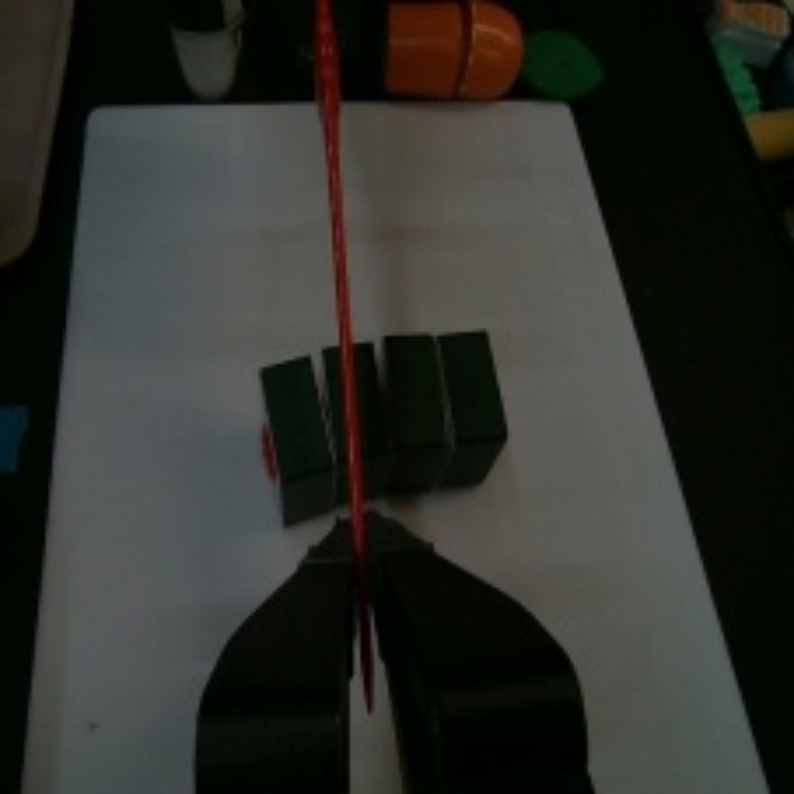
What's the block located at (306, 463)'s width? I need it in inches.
0.7in
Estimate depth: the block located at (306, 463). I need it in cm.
18.4cm
